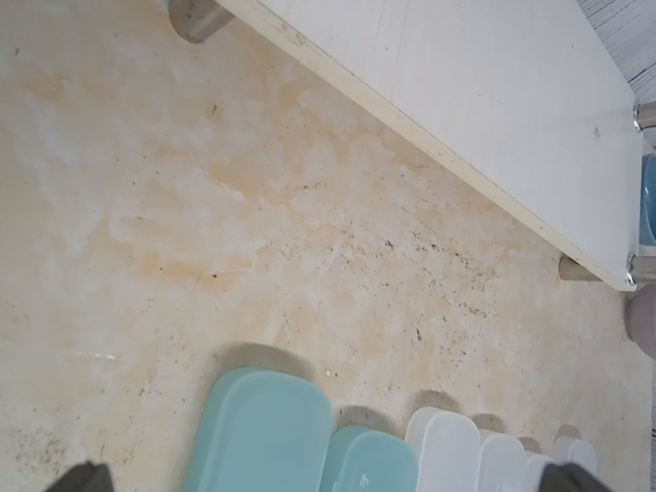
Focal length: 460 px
**Question:** Find the depth of the spot at pixel [179, 3].
**Answer:** Around 20.9 cm.

**Question:** please estimate depth for the spot at pixel [652, 403]
**Answer:** Around 71.5 cm.

**Question:** The spot at pixel [196, 163] — depth?
**Answer:** Around 22.7 cm.

**Question:** What is the distance between the camera and the spot at pixel [482, 394]?
**Answer:** Around 40.3 cm.

**Question:** Give me the range from the camera to the spot at pixel [344, 56].
**Answer:** Around 20.5 cm.

